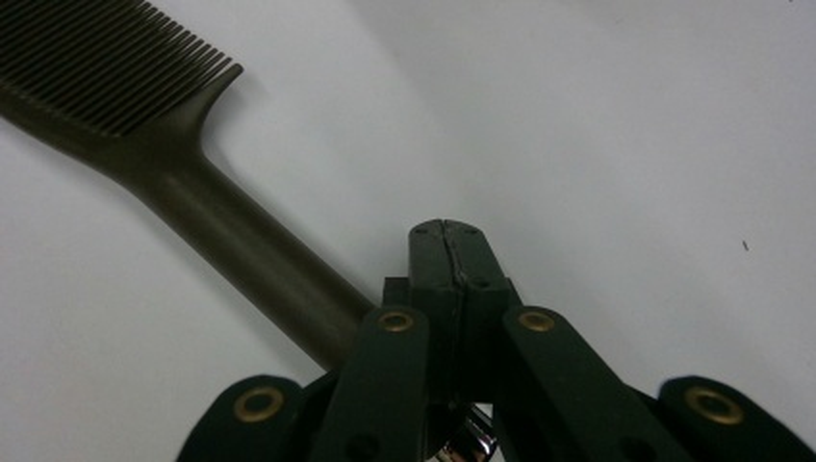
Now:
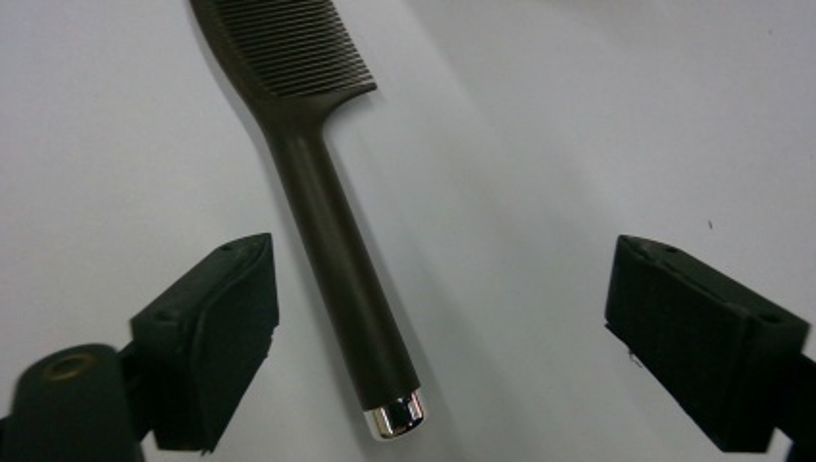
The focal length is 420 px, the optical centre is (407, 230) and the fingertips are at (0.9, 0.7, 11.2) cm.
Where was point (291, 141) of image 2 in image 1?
[162, 183]
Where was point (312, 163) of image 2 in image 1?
[209, 196]
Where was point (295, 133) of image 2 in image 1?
[161, 171]
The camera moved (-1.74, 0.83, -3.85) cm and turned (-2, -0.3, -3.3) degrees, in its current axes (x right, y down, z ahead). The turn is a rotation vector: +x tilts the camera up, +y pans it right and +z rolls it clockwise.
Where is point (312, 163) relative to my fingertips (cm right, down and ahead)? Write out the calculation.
Match in image 1: (209, 196)
Lens distortion: small
With the camera's turn undone = (209, 196) rotated by (2, 0.3, 3.3) degrees = (214, 170)
Disparity in x = 214 - 312 = -98 px
Pixels from centre = 214 - 407 = -193 px
Depth = (focal length × move right - pixels from centre × move ahead) / disparity = (420 × (-1.74) - (-193) × (-3.85)) / (-98) = (-730.8 - 743.05) / (-98) = -1473.85 / (-98) = 15.0 cm
Right of the camera = (x - centre x) × depth / focal length = (312 - 407) × 15.0 / 420 = -3.4 cm
Down from the camera = (y - centre y) × depth / focal length = (163 - 230) × 15.0 / 420 = -2.4 cm
Offset = (right, down, depth) - fingertips = (-3.4, -2.4, 15.0) - (0.9, 0.7, 11.2) = (-4.3, -3.1, 3.8) cm
If I closed now, would that point be between the fingertips? no
